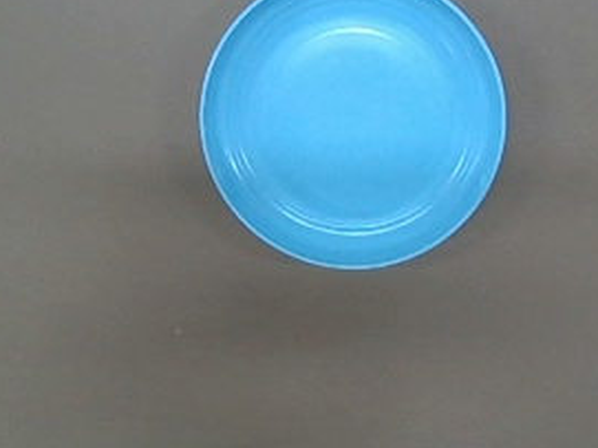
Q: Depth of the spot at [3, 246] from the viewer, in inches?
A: 24.2 in
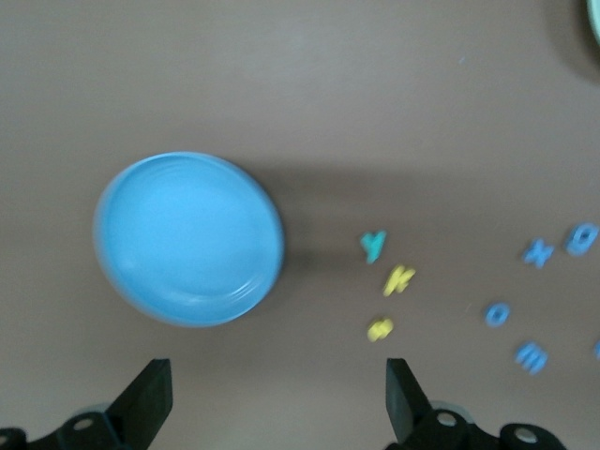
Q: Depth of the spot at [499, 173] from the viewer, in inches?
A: 15.3 in
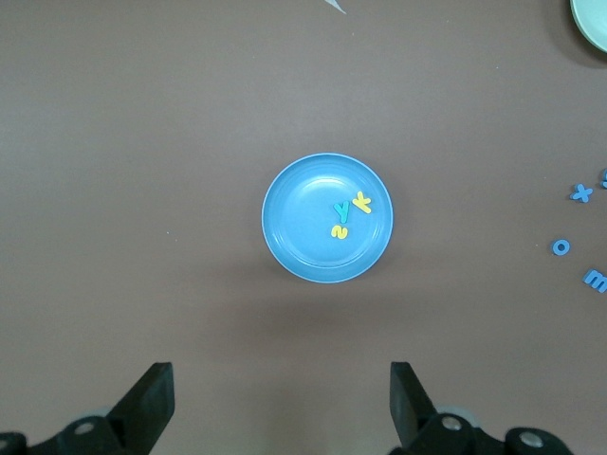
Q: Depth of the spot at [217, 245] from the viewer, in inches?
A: 23.4 in
